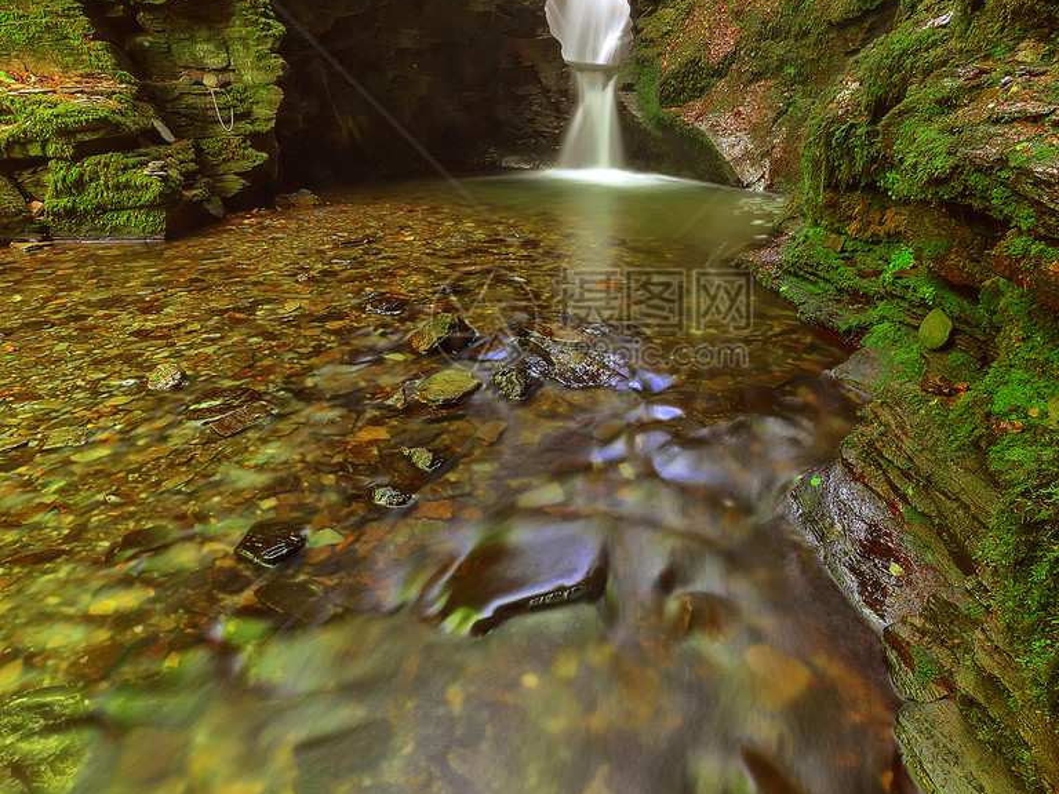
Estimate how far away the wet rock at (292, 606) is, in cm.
199.9
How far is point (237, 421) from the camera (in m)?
2.82
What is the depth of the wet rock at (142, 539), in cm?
214.6
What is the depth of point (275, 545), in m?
2.19
